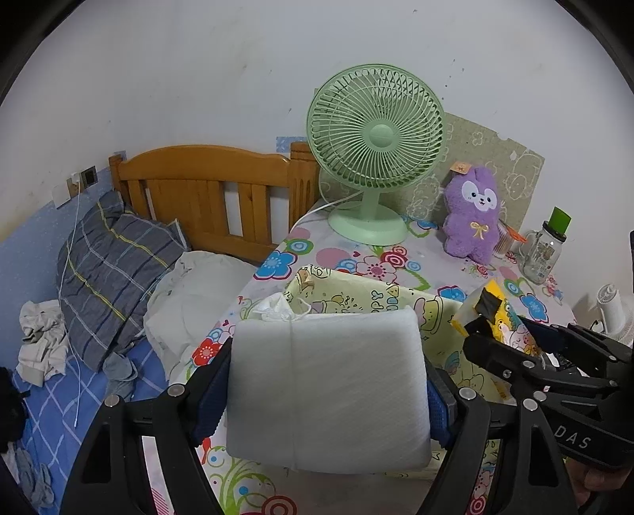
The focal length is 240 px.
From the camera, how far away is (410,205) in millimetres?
563

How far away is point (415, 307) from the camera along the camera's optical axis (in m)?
0.22

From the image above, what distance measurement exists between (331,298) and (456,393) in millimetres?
171

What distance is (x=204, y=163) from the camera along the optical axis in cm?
61.0

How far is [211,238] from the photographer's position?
78.6 cm

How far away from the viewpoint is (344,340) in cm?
9.2

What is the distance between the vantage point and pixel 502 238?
1.471 feet

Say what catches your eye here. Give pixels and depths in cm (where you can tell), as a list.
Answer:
- plaid pillow (111, 269): 54.9 cm
- glass jar (545, 247)
- wooden headboard (206, 190): 67.1 cm
- pale yellow cartoon-print fabric bin (380, 295): 22.2 cm
- green desk fan (375, 155): 31.3 cm

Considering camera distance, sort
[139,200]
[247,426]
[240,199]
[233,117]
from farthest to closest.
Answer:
1. [139,200]
2. [240,199]
3. [233,117]
4. [247,426]

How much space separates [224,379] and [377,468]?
70 mm

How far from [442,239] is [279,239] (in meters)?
0.47

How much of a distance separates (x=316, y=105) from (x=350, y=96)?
0.05 m

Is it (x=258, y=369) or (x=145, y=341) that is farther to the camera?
(x=145, y=341)

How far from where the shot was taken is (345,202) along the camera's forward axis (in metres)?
0.54

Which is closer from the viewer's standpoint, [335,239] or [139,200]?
[335,239]

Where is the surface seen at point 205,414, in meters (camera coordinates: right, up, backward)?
(-0.039, -0.048, -0.068)

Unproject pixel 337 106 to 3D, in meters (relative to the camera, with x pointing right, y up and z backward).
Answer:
(0.025, 0.238, -0.281)

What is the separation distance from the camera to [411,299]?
0.710 ft
